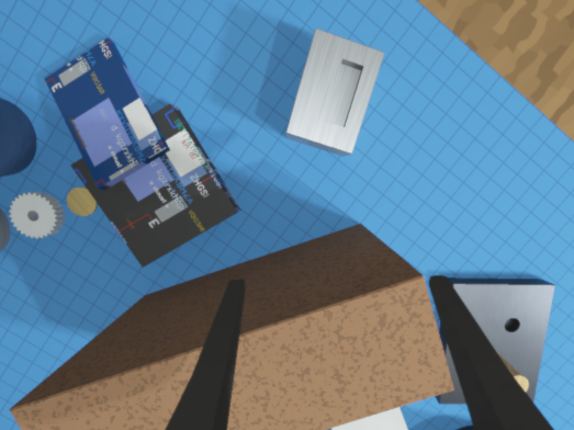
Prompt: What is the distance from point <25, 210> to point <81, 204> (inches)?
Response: 1.5

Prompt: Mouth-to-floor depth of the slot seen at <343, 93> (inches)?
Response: 0.4

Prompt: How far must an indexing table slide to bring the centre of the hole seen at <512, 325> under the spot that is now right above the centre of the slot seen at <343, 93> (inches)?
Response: 9.2

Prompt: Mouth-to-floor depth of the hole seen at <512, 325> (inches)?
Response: 0.4

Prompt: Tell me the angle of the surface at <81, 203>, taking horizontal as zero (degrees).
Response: 0

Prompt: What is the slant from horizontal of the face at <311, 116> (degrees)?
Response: 0

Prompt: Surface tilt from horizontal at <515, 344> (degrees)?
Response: 0

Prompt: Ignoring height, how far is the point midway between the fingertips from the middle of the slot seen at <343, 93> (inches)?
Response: 3.4

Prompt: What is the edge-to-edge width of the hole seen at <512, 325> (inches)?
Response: 0.5

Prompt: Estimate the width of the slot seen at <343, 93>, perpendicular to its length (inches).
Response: 0.6

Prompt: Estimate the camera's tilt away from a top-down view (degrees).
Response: 8

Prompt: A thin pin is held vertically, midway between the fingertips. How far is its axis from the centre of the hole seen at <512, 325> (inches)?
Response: 7.6

